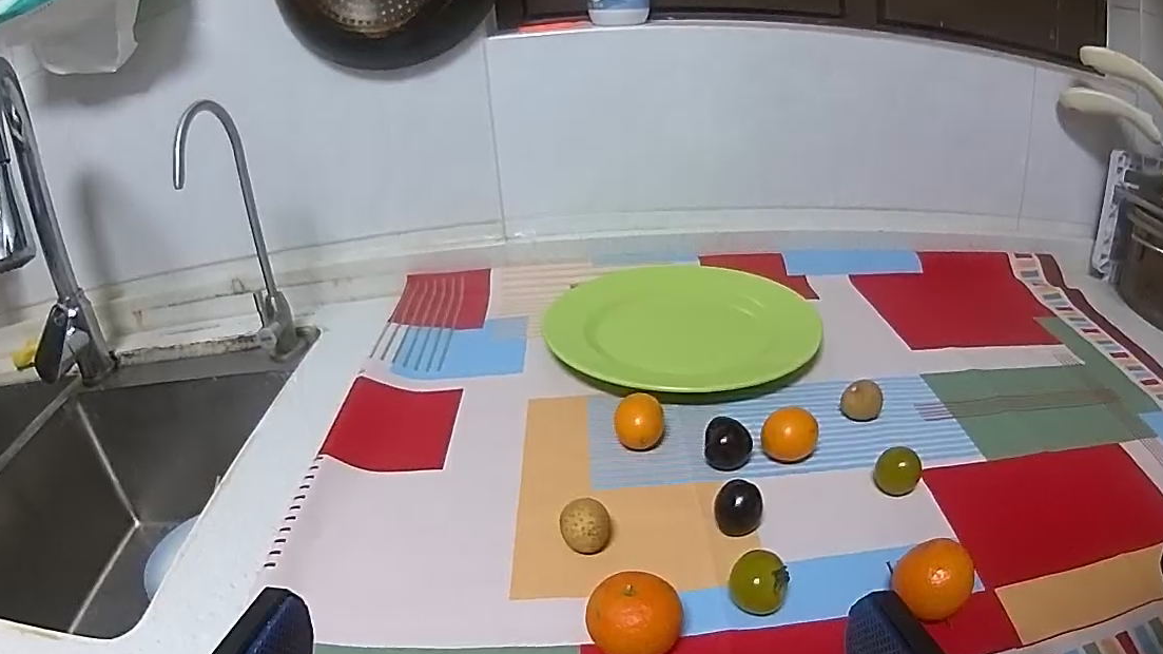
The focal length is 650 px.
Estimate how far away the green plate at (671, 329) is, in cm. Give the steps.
Actual size ≈ 21.8 cm
Edges: (542, 329), (821, 329)
Size in pixels = 821 - 542 = 279 px
Depth = focal length × actual size / size in pixels = 650 × 21.8 / 279 = 50.8 cm
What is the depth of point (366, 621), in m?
0.29
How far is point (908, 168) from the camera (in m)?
0.58
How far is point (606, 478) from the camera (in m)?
0.37
